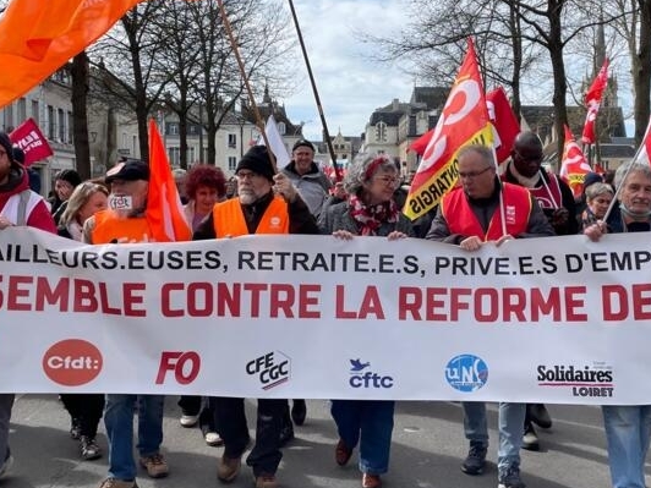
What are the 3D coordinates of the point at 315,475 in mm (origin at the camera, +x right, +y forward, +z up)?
(-59, 5425, -1381)

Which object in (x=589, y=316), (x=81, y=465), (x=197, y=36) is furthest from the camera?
(x=197, y=36)

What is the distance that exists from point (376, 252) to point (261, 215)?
0.72 m

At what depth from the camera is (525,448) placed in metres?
5.92

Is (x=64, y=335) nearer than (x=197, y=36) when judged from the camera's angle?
Yes

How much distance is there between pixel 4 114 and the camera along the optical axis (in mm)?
49582

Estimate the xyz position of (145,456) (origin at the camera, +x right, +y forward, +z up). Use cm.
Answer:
(-107, 544, -126)

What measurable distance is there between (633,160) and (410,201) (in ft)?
4.37

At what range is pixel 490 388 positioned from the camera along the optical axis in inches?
190

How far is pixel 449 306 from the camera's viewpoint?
16.2ft

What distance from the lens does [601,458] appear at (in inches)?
224

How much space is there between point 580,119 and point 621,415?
3655cm

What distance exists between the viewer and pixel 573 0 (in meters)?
17.4

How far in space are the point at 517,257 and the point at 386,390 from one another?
102 cm

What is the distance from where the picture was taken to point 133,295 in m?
5.03

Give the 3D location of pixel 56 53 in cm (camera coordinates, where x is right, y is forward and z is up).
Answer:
(-148, 504, 105)

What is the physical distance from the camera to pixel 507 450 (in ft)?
16.2

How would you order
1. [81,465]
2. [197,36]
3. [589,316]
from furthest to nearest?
[197,36] → [81,465] → [589,316]

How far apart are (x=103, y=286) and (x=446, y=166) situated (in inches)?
83.4

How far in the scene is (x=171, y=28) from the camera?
21323 millimetres

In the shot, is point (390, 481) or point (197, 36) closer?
point (390, 481)

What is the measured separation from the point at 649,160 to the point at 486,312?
1.19 metres

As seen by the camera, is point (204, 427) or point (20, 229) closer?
point (20, 229)
